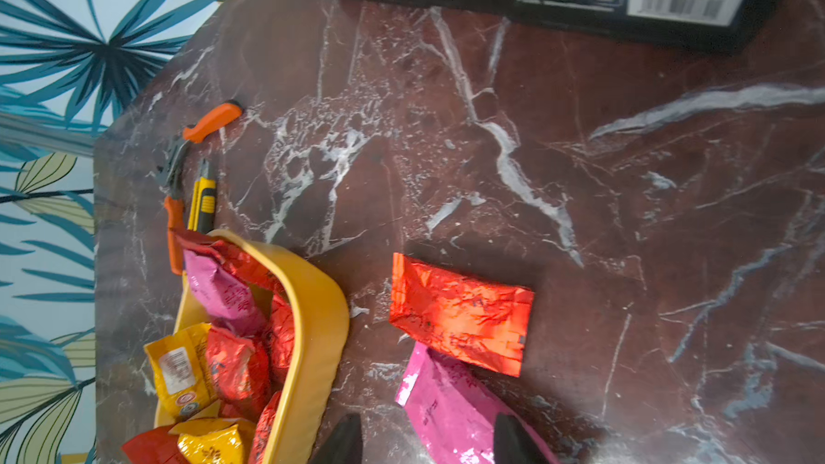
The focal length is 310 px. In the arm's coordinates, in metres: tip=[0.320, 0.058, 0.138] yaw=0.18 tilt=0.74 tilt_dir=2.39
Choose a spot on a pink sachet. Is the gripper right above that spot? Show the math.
Pink sachet: at (450, 430)
Where the gripper would land: (513, 358)
Gap right in the image ~ -0.035 m
Gap up in the image ~ -0.040 m
Image right, in the arm's axes = (cos(yaw), sin(yaw)) = (cos(0.18), sin(0.18)) = (0.984, 0.179)
Image up, in the arm's axes = (-sin(yaw), cos(yaw)) = (-0.179, 0.984)
Move = gap right * image right + gap up * image up = -0.035 * (0.984, 0.179) + (-0.040) * (-0.179, 0.984) = (-0.027, -0.046) m
Target = tip + move = (0.320, 0.058) + (-0.027, -0.046) = (0.293, 0.012) m
Distance to move = sqrt((-0.027)**2 + (-0.046)**2) = 0.053 m
Lined up (within 0.02 m)? 0.053 >= 0.02, so no
